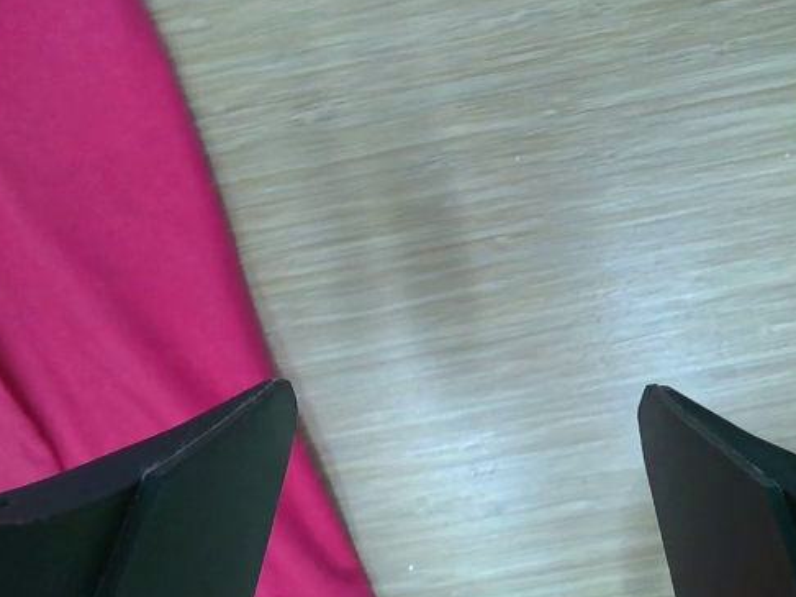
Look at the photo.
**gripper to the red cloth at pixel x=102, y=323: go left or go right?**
The red cloth? left.

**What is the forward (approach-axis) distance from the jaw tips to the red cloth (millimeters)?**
100 mm from the fingertips.

